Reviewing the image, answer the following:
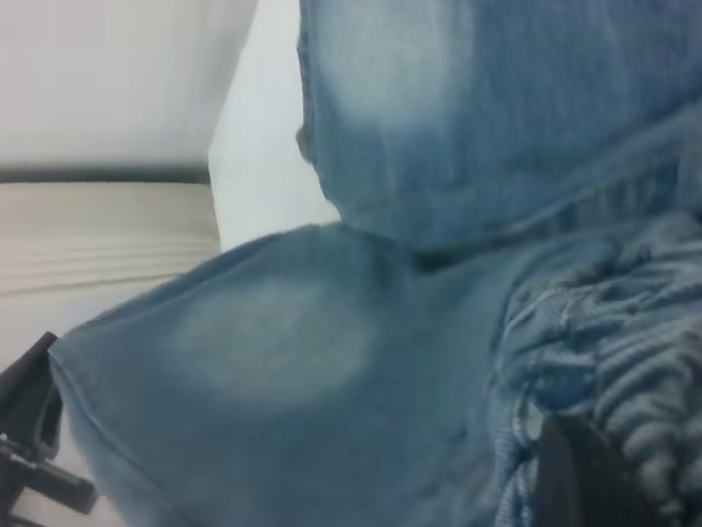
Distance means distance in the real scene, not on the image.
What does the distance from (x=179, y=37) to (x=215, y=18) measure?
0.051 meters

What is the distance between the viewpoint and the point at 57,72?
2.774ft

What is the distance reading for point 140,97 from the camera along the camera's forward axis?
0.931 meters

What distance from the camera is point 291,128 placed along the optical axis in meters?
0.661

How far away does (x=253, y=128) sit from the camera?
0.787 meters

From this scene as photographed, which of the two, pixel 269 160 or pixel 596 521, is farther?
pixel 269 160

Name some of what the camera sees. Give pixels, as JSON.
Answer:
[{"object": "gathered waistband", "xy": [630, 348]}]

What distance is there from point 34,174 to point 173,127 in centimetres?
23.2

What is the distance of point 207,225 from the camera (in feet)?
3.665

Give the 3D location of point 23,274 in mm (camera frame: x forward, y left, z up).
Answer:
(1020, 452, -15)

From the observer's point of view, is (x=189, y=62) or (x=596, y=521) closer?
(x=596, y=521)

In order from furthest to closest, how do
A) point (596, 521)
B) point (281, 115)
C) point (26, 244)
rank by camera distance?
1. point (26, 244)
2. point (281, 115)
3. point (596, 521)

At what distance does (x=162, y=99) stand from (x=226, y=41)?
0.468 feet

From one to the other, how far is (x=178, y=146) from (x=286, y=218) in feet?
1.383

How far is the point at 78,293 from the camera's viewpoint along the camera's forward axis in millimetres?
1068

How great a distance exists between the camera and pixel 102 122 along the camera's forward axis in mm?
970

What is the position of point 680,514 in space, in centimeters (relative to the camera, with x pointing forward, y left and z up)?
(11.4, -5.0, -3.8)

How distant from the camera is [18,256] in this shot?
100.9 cm
